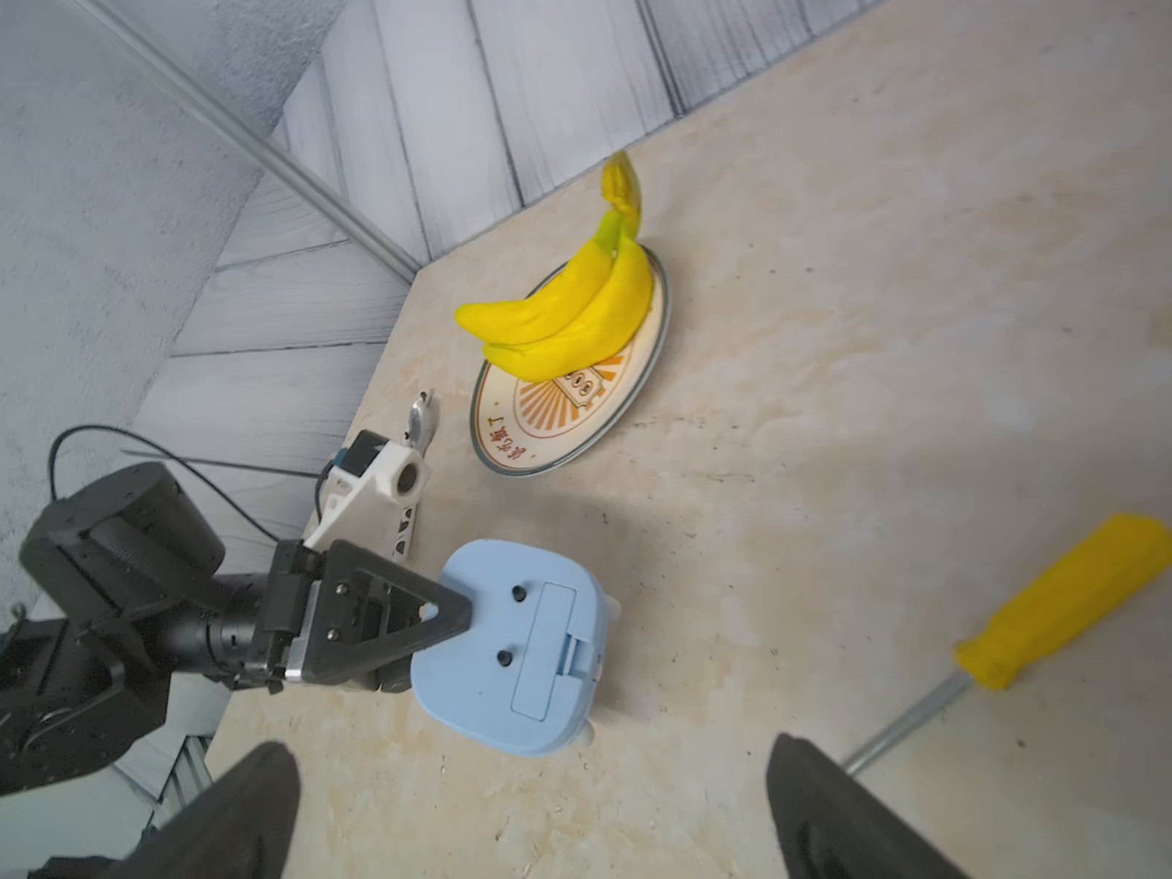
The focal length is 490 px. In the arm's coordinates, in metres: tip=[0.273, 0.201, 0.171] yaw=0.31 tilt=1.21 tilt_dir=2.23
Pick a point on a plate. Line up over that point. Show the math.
Plate: pixel (537, 425)
Spot straight below the gripper: (817, 796)
Offset right in the picture: about -0.135 m
Offset up in the picture: about 0.238 m
Picture right, in the arm's axes = (cos(yaw), sin(yaw)) = (cos(0.31), sin(0.31)) = (0.952, 0.305)
Picture up, in the arm's axes = (-sin(yaw), cos(yaw)) = (-0.305, 0.952)
Move = offset right * picture right + offset up * picture up = -0.135 * (0.952, 0.305) + 0.238 * (-0.305, 0.952) = (-0.201, 0.185) m
New position = tip + move = (0.273, 0.201) + (-0.201, 0.185) = (0.072, 0.386) m
Distance to move = sqrt((-0.201)^2 + 0.185^2) = 0.273 m
Lined up before the move (within 0.02 m)? 0.273 >= 0.02, so no
